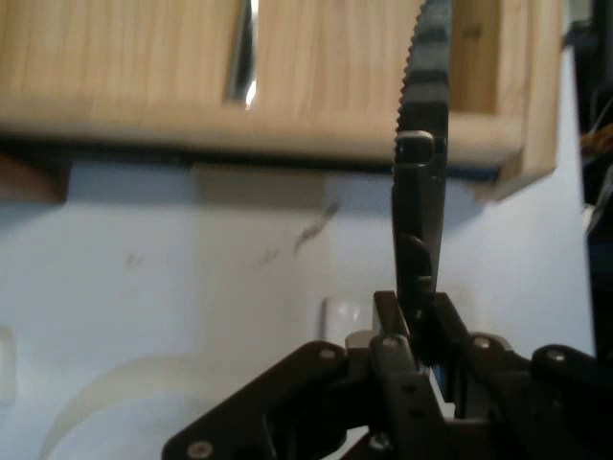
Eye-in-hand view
Report the depth value at the point at [71, 228]. I need it in cm. Digits only.
Answer: 41
what is distance of the point at [93, 291] to the camera
I need it in cm. Digits only.
Answer: 41
What's the distance from my viewpoint to the point at [515, 261]? I need it in cm. Digits only.
Answer: 40
Could you check which is nearer to the camera, the point at [243, 105] or the point at [262, 57]?
Answer: point at [243, 105]
